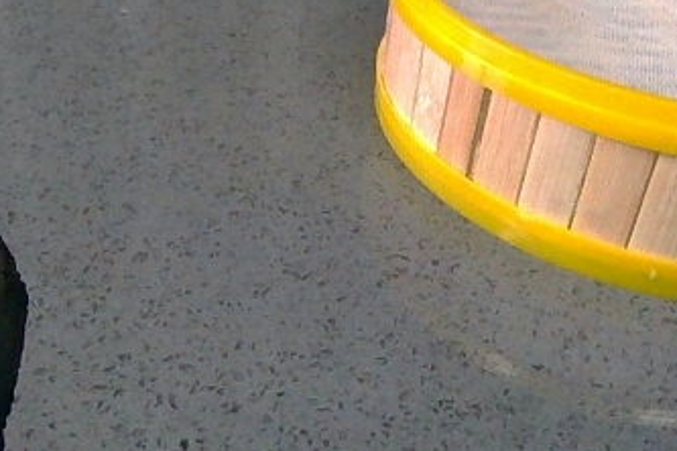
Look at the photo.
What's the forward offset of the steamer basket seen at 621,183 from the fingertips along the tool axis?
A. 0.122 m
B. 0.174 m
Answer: A.
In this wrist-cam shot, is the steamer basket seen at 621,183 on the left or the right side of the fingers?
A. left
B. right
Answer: B.
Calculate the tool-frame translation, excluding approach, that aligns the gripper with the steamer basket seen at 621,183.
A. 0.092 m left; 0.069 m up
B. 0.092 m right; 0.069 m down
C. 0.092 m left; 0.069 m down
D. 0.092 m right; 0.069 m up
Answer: B.
